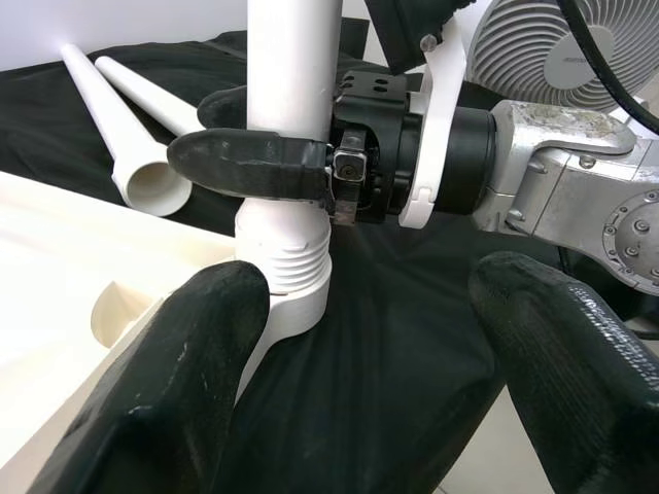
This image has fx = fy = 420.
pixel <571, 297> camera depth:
3 inches
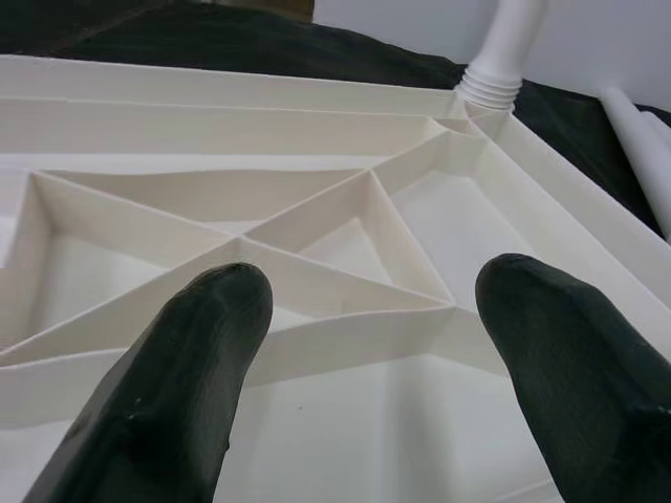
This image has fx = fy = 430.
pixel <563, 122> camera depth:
19 inches
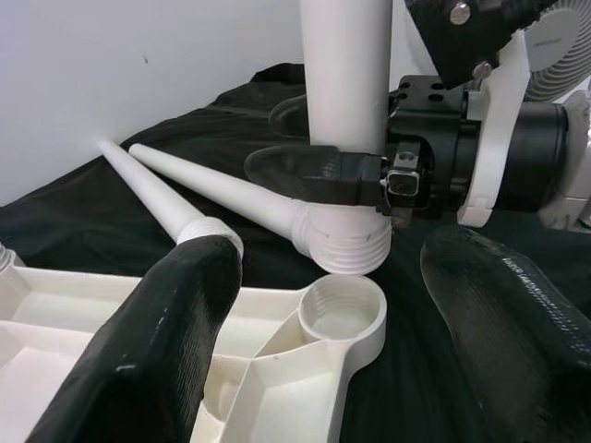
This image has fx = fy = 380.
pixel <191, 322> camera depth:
3 inches
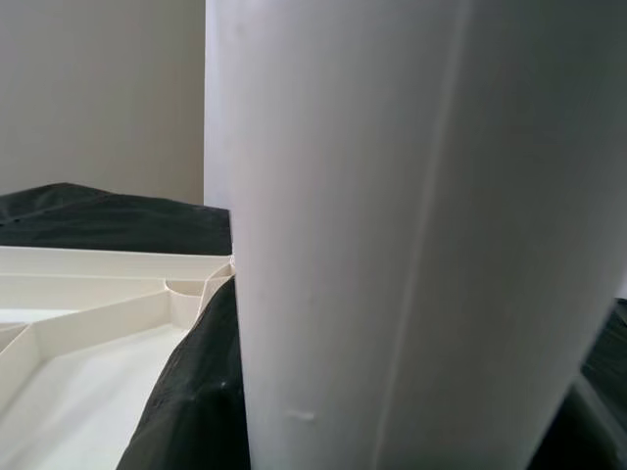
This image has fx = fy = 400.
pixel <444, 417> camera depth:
2 inches
